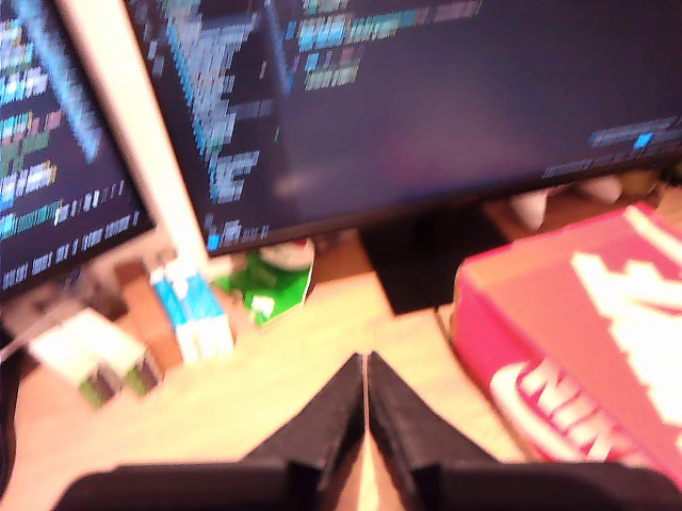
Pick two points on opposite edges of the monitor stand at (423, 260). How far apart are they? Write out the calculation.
Actual size ≈ 17.3 cm
Opposite edges: (378, 274), (504, 236)
Size in pixels = √((504 − 378)² + (274 − 236)²) = 132 px
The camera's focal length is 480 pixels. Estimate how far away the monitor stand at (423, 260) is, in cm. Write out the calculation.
Distance from the camera = focal length × actual size / size in pixels = 480 × 17.3 / 132 = 62.9 cm
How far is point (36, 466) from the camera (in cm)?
41.6
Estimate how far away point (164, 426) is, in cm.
43.9
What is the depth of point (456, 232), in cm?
63.0
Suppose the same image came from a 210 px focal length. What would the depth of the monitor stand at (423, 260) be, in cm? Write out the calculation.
Distance from the camera = focal length × actual size / size in pixels = 210 × 17.3 / 132 = 27.5 cm
